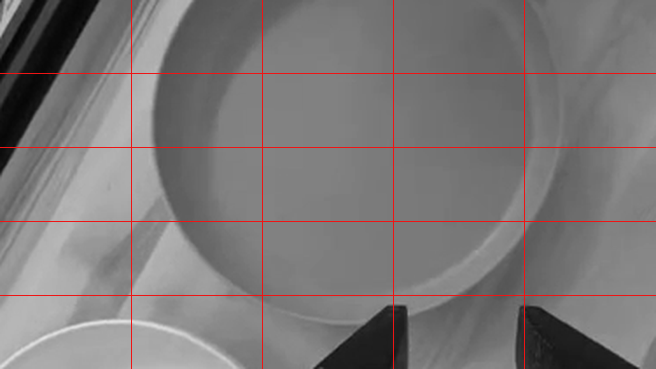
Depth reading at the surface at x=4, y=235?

Roughly 12.5 inches

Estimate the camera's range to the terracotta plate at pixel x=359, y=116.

Roughly 10.8 inches

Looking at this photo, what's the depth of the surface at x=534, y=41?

Roughly 9.9 inches

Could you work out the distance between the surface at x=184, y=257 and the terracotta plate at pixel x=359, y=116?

Roughly 4.3 inches

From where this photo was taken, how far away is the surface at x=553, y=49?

Roughly 9.5 inches

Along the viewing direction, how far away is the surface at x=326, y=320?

Roughly 9.8 inches

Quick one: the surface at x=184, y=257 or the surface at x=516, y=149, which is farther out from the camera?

The surface at x=184, y=257

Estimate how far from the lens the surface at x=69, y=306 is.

Roughly 11.9 inches

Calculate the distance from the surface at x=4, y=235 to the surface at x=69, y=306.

Roughly 2.1 inches

